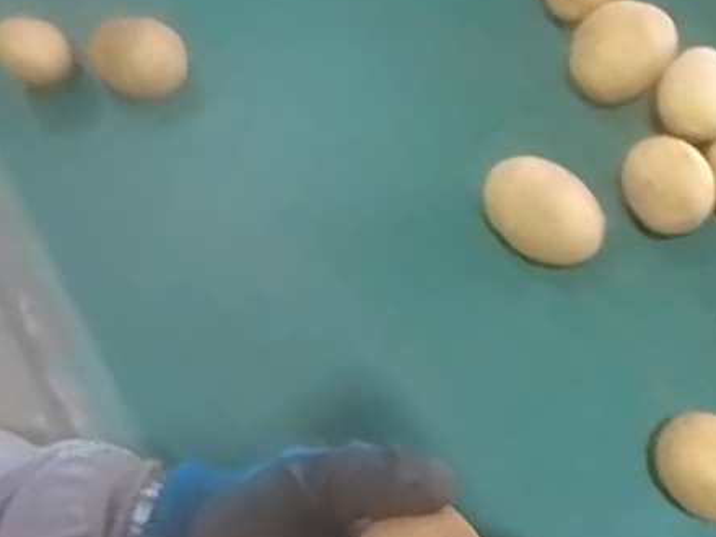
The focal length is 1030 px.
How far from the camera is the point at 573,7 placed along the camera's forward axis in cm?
56.5

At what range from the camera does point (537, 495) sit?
1.778 ft

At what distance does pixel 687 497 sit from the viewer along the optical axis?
0.476 metres

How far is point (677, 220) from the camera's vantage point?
515mm

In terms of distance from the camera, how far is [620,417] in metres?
0.537

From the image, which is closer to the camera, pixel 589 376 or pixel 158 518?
pixel 158 518

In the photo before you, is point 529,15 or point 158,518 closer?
point 158,518

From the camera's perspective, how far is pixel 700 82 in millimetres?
531

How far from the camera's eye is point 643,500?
52.7 cm

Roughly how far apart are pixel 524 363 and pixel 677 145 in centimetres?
14.1

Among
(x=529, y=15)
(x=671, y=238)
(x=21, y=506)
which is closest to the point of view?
(x=21, y=506)

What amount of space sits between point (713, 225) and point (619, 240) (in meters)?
0.051

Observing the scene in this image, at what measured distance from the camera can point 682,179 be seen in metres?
0.512

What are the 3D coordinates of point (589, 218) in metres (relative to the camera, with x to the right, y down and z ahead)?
(0.119, -0.025, 0.521)

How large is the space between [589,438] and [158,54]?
31.8 centimetres

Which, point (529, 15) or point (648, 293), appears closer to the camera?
point (648, 293)

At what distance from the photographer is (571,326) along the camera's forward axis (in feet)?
1.806

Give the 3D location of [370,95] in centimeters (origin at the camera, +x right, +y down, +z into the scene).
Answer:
(0.7, -10.4, 61.5)

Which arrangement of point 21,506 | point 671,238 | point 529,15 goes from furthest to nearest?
point 529,15 → point 671,238 → point 21,506

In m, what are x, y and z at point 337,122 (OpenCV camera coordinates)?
(-0.012, -0.087, 0.615)

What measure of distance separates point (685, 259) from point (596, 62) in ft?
0.382

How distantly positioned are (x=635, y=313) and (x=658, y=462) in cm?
9.0

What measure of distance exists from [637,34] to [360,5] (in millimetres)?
179
